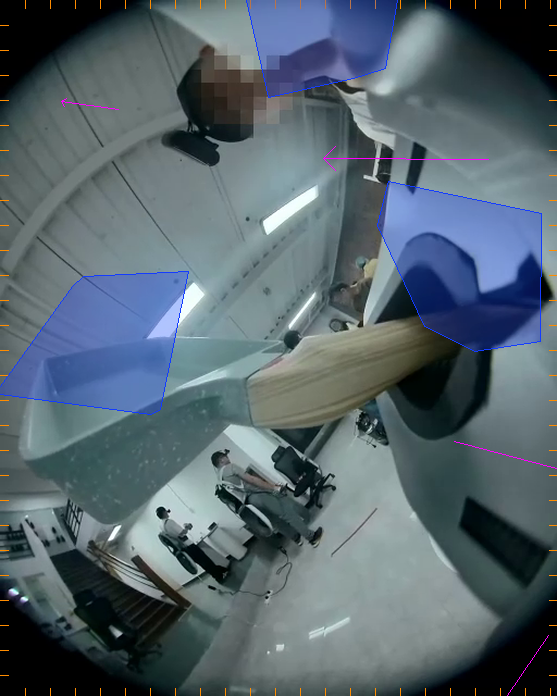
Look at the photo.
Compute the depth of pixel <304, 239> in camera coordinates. approximately 2.89 metres
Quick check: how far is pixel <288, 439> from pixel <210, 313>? approximately 4.21 metres
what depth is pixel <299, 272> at approximately 3.47 metres
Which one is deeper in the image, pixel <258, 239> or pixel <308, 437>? pixel <308, 437>
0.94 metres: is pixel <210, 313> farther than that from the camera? yes
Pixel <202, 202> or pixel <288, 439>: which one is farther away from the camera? pixel <288, 439>
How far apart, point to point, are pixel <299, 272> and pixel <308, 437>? approximately 4.50 metres
